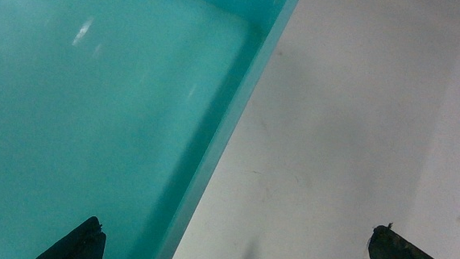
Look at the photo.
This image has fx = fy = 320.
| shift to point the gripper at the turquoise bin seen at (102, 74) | Left by 7.9 centimeters, then up by 1.1 centimeters |
